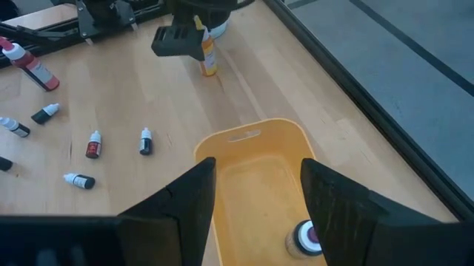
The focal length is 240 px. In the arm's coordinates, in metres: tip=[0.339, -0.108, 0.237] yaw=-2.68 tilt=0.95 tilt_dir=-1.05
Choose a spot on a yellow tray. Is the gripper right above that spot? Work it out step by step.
Yellow tray: at (259, 150)
Going straight down, the gripper lands at: (261, 248)
Gap right in the picture ≈ 0.004 m
Gap up in the picture ≈ 0.132 m
Picture right, in the arm's axes = (cos(yaw), sin(yaw)) = (cos(-2.68), sin(-2.68)) = (-0.895, -0.445)
Picture up, in the arm's axes = (-sin(yaw), cos(yaw)) = (0.445, -0.895)
Move = gap right × picture right + gap up × picture up = 0.004 × (-0.895, -0.445) + 0.132 × (0.445, -0.895) = (0.055, -0.120) m
New position = tip + move = (0.339, -0.108) + (0.055, -0.120) = (0.394, -0.228) m
Length of the move = √(0.055² + (-0.120)²) = 0.132 m
Lined up (within 0.02 m)? 0.132 ≥ 0.02, so no
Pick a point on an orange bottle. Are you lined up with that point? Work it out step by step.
Orange bottle: at (208, 72)
Going straight down, the gripper lands at: (261, 248)
Gap right in the picture ≈ -0.084 m
Gap up in the picture ≈ 0.305 m
Picture right, in the arm's axes = (cos(yaw), sin(yaw)) = (cos(-2.68), sin(-2.68)) = (-0.895, -0.445)
Picture up, in the arm's axes = (-sin(yaw), cos(yaw)) = (0.445, -0.895)
Move = gap right × picture right + gap up × picture up = -0.084 × (-0.895, -0.445) + 0.305 × (0.445, -0.895) = (0.211, -0.236) m
New position = tip + move = (0.339, -0.108) + (0.211, -0.236) = (0.550, -0.344) m
Length of the move = √(0.211² + (-0.236)²) = 0.317 m
Lined up (within 0.02 m)? 0.317 ≥ 0.02, so no
